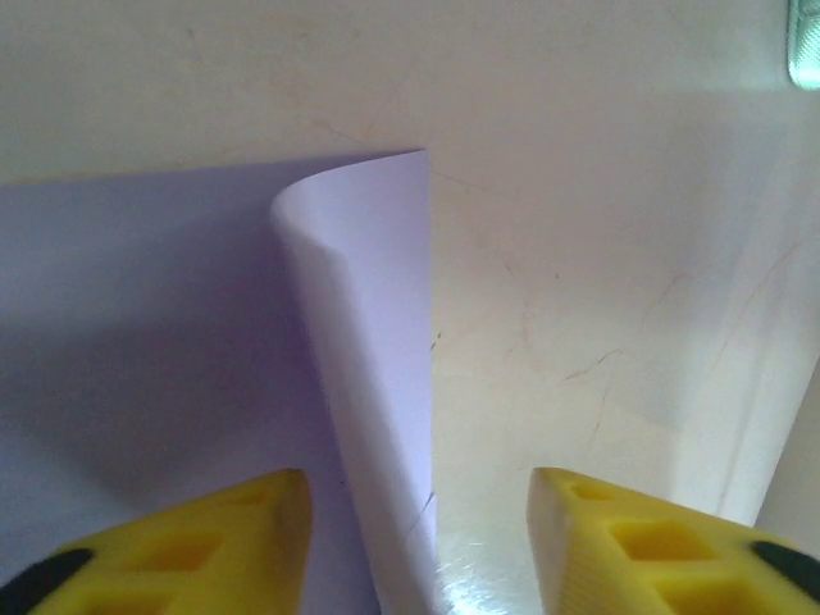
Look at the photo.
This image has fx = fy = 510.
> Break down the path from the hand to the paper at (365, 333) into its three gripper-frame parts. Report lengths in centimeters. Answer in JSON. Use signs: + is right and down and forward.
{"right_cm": -1.3, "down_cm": -1.4, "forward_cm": 3.6}
